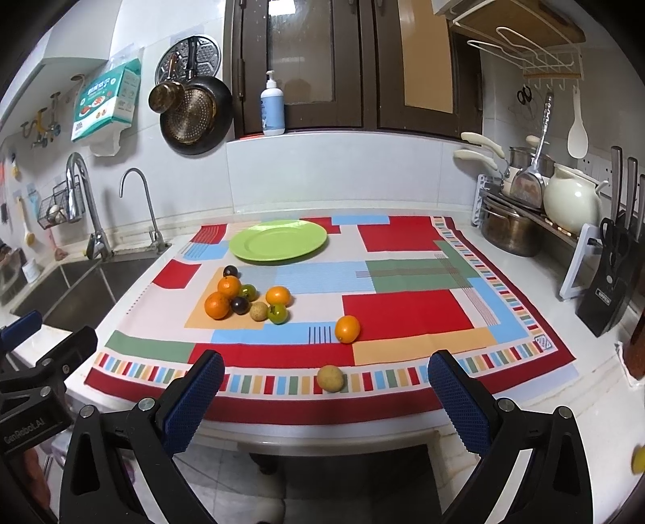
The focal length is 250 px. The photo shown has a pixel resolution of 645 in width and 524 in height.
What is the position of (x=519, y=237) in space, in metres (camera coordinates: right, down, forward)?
(0.485, -0.100, 0.479)

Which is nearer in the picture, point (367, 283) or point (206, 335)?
point (206, 335)

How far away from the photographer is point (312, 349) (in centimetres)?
29.3

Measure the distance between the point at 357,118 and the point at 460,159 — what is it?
0.314m

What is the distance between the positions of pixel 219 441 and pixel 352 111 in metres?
0.748

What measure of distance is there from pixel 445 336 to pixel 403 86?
2.167 ft

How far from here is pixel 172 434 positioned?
56 mm

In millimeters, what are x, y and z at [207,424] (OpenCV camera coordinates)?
(-121, 150, 199)

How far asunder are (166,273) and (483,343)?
1.888ft

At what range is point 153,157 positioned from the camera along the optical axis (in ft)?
1.762

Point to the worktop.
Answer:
[596, 408]

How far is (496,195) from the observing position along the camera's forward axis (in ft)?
1.697

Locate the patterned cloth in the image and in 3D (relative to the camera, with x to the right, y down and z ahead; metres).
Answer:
(406, 310), at (0.118, 0.049, 0.348)

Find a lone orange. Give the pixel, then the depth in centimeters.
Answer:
(347,329), 29.1 centimeters

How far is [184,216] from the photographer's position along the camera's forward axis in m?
0.645

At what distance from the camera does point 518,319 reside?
0.308 meters

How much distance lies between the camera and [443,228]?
624mm

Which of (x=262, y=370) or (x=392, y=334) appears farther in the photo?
(x=392, y=334)

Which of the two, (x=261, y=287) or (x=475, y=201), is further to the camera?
(x=475, y=201)

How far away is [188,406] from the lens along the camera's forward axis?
6.9cm
